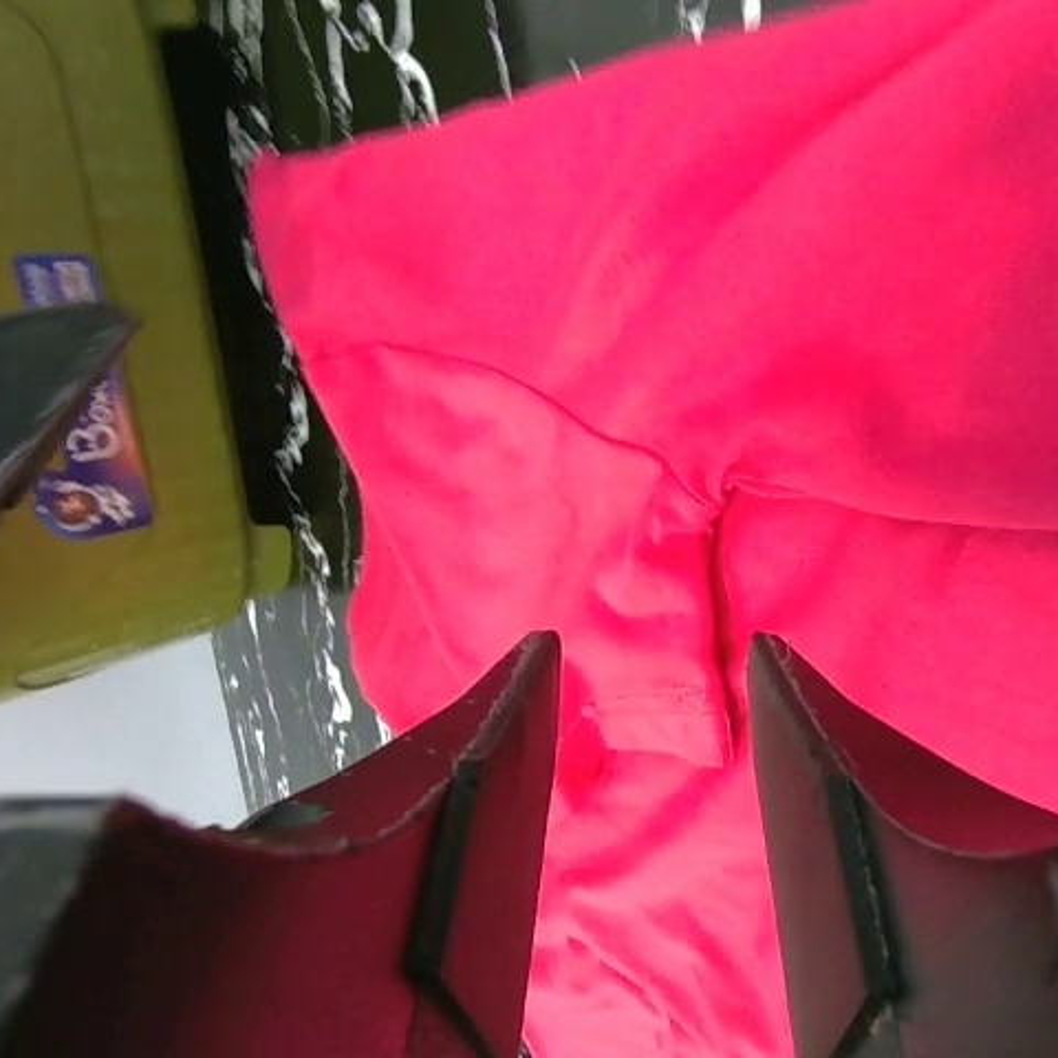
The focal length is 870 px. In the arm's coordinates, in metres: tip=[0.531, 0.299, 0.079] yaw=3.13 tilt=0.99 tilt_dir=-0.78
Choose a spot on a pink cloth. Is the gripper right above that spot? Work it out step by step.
Pink cloth: at (909, 340)
Spot straight below the gripper: (853, 580)
Gap right in the picture ≈ 0.015 m
Gap up in the picture ≈ 0.051 m
Picture right, in the arm's axes = (cos(yaw), sin(yaw)) = (cos(3.13), sin(3.13)) = (-1.000, 0.012)
Picture up, in the arm's axes = (-sin(yaw), cos(yaw)) = (-0.012, -1.000)
Move = gap right × picture right + gap up × picture up = 0.015 × (-1.000, 0.012) + 0.051 × (-0.012, -1.000) = (-0.016, -0.051) m
New position = tip + move = (0.531, 0.299) + (-0.016, -0.051) = (0.515, 0.248) m
Distance to move = √((-0.016)² + (-0.051)²) = 0.053 m
Lined up (within 0.02 m)? 0.053 ≥ 0.02, so no
